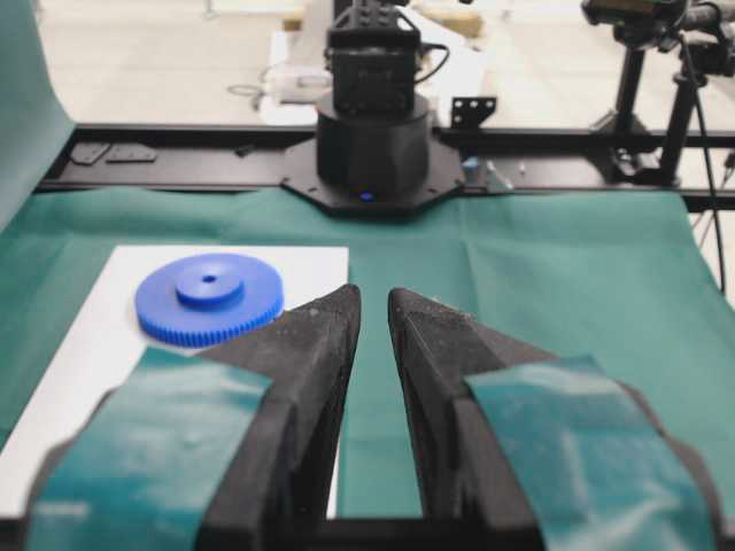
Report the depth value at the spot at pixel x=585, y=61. around 150.8in
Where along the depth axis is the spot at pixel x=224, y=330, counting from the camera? around 22.7in
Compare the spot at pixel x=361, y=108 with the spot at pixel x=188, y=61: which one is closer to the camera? the spot at pixel x=361, y=108
